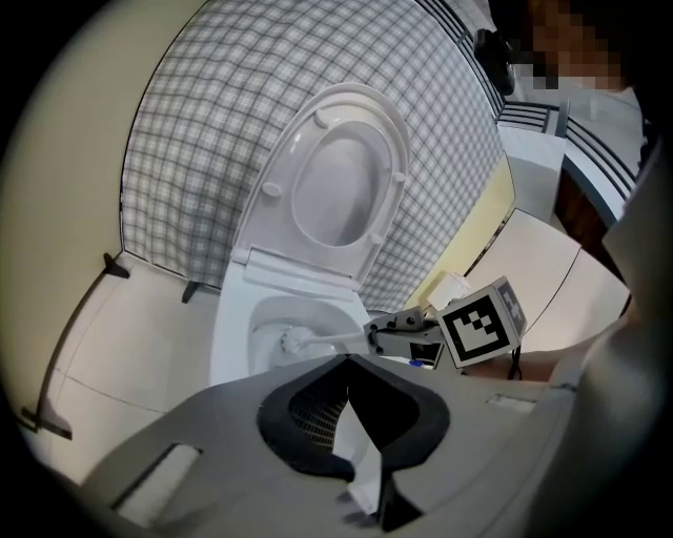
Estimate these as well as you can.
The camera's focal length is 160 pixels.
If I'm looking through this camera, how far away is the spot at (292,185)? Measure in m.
About 0.297 meters.
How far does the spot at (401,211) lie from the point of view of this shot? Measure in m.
About 0.756 meters.
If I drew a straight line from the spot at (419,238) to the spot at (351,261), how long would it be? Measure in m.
About 0.666 meters.
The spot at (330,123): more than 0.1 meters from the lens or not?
Yes.
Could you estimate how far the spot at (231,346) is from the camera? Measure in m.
About 0.186 meters.
